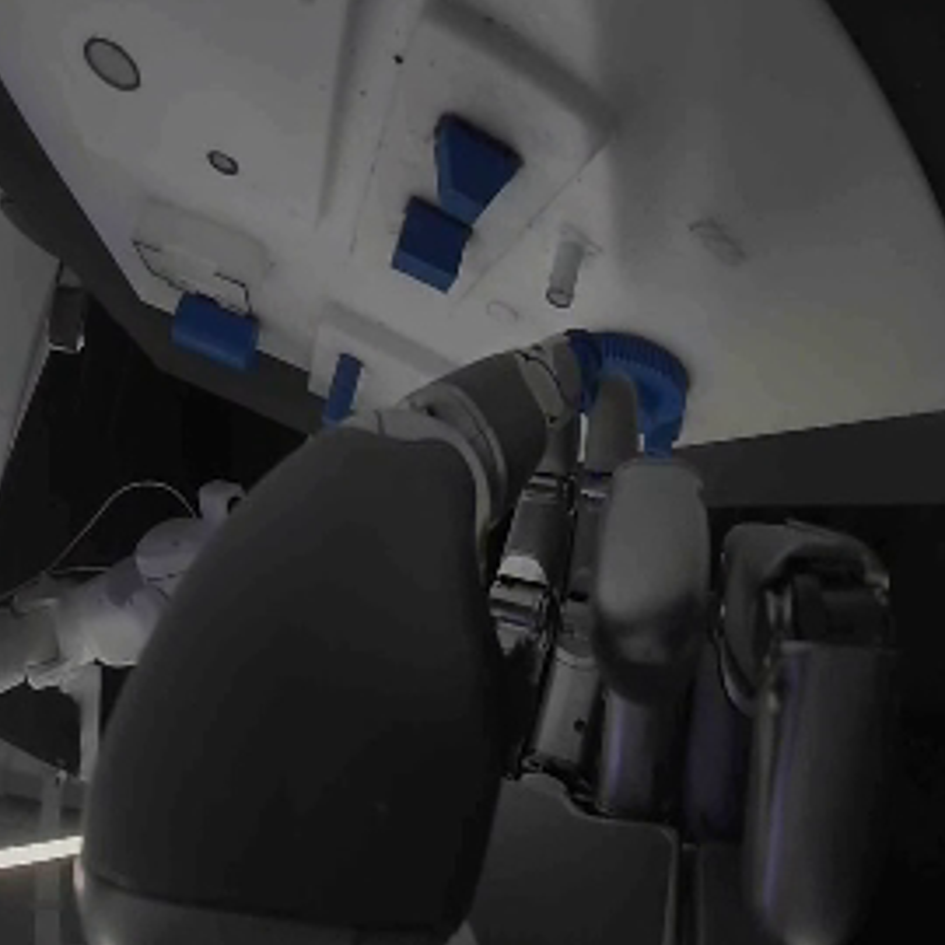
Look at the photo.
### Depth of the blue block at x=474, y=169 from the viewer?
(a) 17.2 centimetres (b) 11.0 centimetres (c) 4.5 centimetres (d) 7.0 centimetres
b

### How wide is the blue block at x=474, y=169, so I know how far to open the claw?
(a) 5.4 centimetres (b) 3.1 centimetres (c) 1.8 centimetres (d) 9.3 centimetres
c

